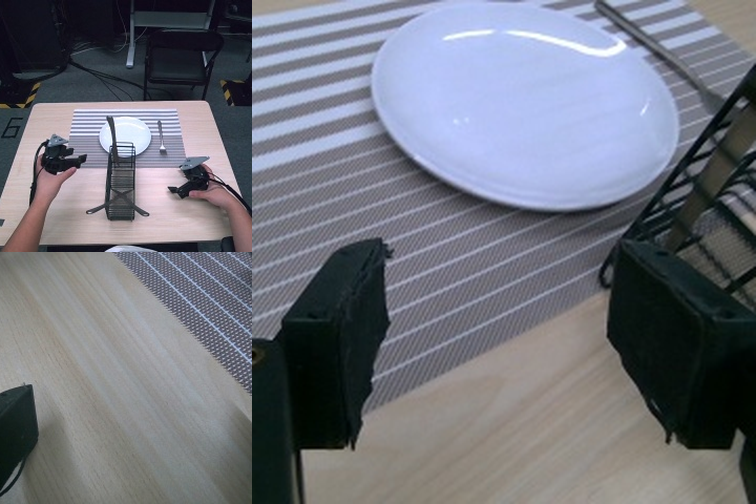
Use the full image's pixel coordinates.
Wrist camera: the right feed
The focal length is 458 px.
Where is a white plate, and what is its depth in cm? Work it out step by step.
Pixel: (525, 99)
Endpoints: (372, 68), (676, 143)
Size in pixels = √((676 − 372)² + (143 − 68)²) = 313 px
Actual size ≈ 19.8 cm
Depth = focal length × actual size ÷ size in pixels = 458 × 19.8 ÷ 313 = 29.0 cm
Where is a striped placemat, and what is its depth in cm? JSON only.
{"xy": [257, 135], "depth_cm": 27.3}
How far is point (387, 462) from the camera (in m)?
0.186
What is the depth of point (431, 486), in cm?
18.3
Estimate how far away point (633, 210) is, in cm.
27.4
